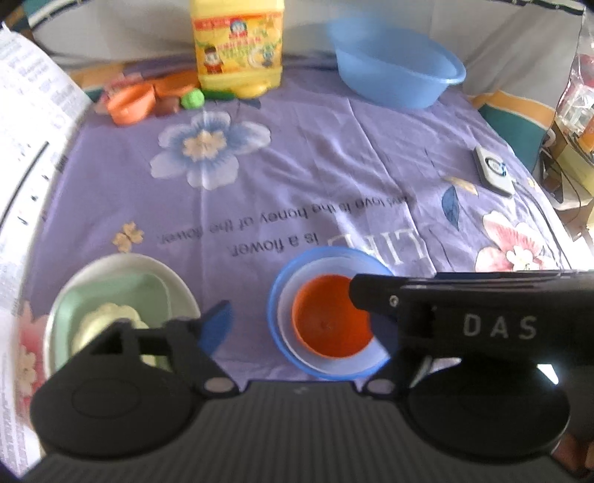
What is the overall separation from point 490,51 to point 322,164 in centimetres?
60.7

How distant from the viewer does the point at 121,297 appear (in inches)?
8.64

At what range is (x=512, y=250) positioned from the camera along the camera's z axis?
28.3cm

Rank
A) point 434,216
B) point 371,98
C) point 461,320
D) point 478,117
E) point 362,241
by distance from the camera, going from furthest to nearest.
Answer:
point 478,117
point 371,98
point 434,216
point 362,241
point 461,320

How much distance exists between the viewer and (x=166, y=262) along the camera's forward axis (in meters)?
0.26

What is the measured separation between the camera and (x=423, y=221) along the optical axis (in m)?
0.30

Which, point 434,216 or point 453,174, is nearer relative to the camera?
point 434,216

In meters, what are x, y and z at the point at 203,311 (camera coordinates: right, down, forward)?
(-0.086, 0.065, 0.231)

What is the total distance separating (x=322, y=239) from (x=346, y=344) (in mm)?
117

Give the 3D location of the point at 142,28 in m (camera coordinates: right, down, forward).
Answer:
(-0.316, -0.424, 0.363)

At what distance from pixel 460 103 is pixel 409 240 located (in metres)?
0.44

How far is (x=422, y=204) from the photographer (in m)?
0.31

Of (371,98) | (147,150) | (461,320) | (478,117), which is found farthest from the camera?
(478,117)

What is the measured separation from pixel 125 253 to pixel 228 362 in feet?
0.47

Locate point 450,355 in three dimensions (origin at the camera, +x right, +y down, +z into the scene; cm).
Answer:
(4.6, 3.5, 6.9)

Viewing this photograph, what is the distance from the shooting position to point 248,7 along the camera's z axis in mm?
305

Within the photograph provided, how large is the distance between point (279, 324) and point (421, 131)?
0.39 m

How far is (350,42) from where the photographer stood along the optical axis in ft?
1.56

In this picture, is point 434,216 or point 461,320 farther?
point 434,216

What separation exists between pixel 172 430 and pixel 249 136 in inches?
14.68

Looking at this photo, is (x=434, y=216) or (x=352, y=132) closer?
(x=434, y=216)

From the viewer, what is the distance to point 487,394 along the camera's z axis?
0.05 m

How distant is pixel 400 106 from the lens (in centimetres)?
42.6
